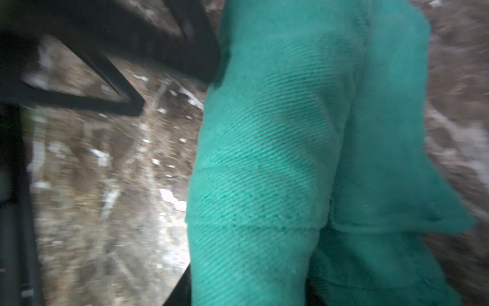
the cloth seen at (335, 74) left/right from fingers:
0.04 m right
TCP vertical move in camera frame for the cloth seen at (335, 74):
up
